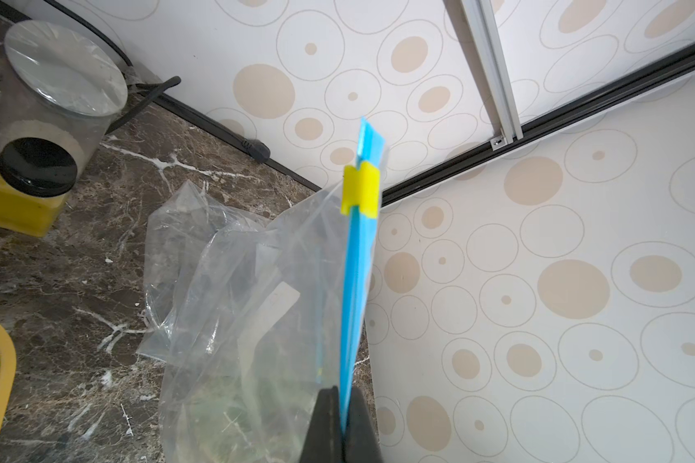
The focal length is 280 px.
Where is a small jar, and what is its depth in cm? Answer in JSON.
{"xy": [63, 84], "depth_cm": 20.4}
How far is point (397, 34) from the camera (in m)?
0.420
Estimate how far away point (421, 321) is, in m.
0.693
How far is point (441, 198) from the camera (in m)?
0.726
